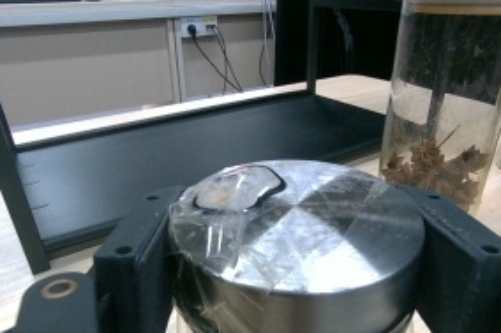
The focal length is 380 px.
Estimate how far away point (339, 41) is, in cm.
150.7
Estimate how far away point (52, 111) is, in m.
1.50
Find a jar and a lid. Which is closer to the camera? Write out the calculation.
Jar: pixel (468, 11), depth ≈ 18.2 cm
Lid: pixel (297, 233), depth ≈ 6.5 cm
Comparison: 6.5 < 18.2
Answer: lid
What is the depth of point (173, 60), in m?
1.67
